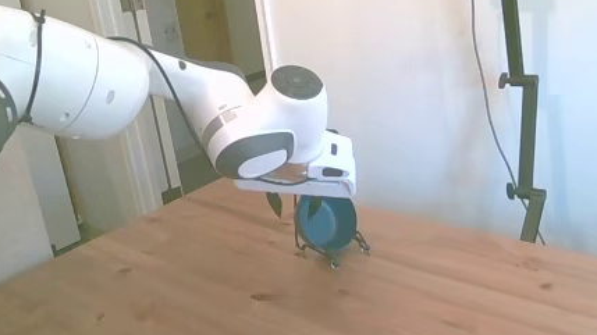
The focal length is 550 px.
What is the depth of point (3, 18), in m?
0.468
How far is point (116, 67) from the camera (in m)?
0.538
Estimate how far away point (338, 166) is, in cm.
81.2
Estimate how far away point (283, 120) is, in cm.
70.8
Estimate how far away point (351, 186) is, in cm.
85.6
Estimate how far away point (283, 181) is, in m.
0.870
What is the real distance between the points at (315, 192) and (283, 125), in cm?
20.9
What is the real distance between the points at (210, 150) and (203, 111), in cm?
5.7
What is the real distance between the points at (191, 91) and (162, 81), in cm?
5.7
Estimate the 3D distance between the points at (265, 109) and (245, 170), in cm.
8.5
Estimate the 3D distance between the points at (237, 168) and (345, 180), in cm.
20.1
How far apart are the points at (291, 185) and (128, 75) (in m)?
0.392
